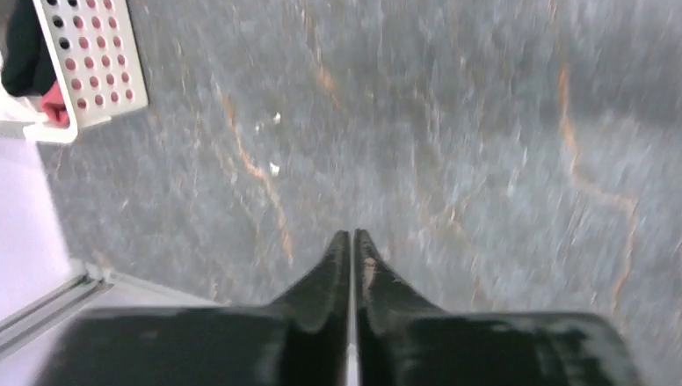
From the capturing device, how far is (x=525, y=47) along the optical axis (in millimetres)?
242

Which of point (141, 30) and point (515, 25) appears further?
point (141, 30)

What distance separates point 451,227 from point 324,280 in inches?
9.15

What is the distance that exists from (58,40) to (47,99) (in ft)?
0.156

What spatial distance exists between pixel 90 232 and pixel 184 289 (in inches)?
5.58

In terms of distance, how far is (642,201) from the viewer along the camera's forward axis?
0.250 meters

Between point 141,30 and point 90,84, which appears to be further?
point 141,30

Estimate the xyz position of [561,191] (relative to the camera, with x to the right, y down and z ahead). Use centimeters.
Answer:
(15.9, -0.1, 26.7)

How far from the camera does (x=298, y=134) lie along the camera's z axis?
0.326 meters

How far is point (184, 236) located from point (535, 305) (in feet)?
1.159

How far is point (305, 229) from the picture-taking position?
1.181ft

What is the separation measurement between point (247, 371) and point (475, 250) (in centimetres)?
30.0

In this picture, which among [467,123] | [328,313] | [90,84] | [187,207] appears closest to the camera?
[328,313]

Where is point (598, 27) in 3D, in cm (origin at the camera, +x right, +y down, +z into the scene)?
(15.9, -10.2, 22.5)

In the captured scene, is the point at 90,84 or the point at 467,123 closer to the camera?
the point at 467,123

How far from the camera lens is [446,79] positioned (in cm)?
26.7

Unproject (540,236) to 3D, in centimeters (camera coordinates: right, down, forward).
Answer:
(15.3, 3.4, 28.4)

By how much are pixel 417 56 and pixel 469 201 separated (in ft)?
0.384

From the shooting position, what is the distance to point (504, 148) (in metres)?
0.270

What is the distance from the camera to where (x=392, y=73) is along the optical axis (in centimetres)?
27.9

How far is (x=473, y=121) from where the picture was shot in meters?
0.271

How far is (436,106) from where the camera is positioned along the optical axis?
27.7cm

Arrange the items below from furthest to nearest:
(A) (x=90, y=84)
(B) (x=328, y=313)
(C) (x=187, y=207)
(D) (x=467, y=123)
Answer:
(C) (x=187, y=207) > (A) (x=90, y=84) > (D) (x=467, y=123) > (B) (x=328, y=313)
